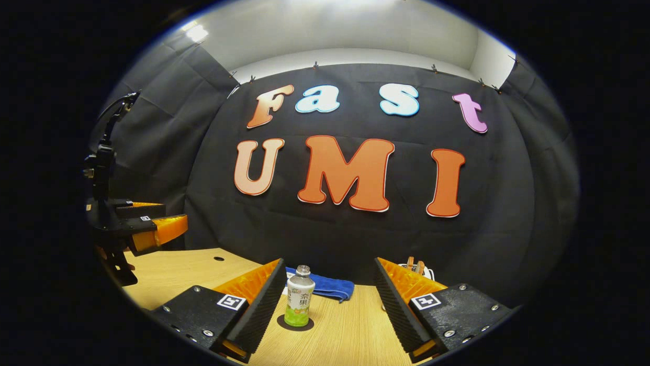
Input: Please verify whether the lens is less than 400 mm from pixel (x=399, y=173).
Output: No.
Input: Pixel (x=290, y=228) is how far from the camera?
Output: 633 mm.
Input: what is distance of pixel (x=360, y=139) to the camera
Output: 622 mm.
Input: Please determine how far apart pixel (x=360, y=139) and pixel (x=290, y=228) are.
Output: 481 mm.
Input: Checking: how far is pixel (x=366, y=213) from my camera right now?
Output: 561 mm.
